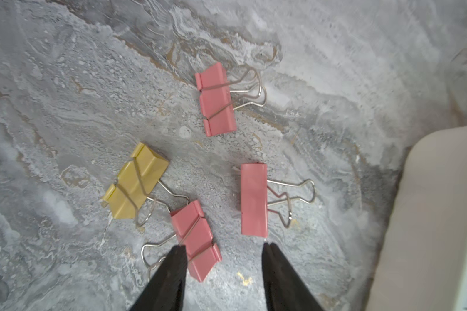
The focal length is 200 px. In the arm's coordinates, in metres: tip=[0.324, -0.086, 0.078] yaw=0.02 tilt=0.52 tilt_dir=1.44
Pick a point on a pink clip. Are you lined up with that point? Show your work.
Pink clip: at (194, 235)
Going straight down, the gripper lands at: (217, 207)
Error right in the picture ≈ -0.017 m
Error up in the picture ≈ -0.015 m
Picture right, in the arm's axes = (cos(yaw), sin(yaw)) = (cos(0.02), sin(0.02)) = (1.000, 0.020)
Picture up, in the arm's axes = (-sin(yaw), cos(yaw)) = (-0.020, 1.000)
Move = error right × picture right + error up × picture up = -0.017 × (1.000, 0.020) + (-0.015) × (-0.020, 1.000) = (-0.017, -0.015) m
New position = tip + move = (0.324, -0.086) + (-0.017, -0.015) = (0.307, -0.101) m
Length of the move = √((-0.017)² + (-0.015)²) = 0.023 m
Lined up (within 0.02 m)? 0.023 ≥ 0.02, so no
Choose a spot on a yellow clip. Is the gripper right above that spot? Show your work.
Yellow clip: at (124, 196)
Going straight down, the gripper lands at: (217, 207)
Error right in the picture ≈ -0.067 m
Error up in the picture ≈ 0.014 m
Picture right, in the arm's axes = (cos(yaw), sin(yaw)) = (cos(0.02), sin(0.02)) = (1.000, 0.020)
Picture up, in the arm's axes = (-sin(yaw), cos(yaw)) = (-0.020, 1.000)
Move = error right × picture right + error up × picture up = -0.067 × (1.000, 0.020) + 0.014 × (-0.020, 1.000) = (-0.067, 0.013) m
New position = tip + move = (0.324, -0.086) + (-0.067, 0.013) = (0.257, -0.073) m
Length of the move = √((-0.067)² + 0.013²) = 0.068 m
Lined up (within 0.02 m)? 0.068 ≥ 0.02, so no
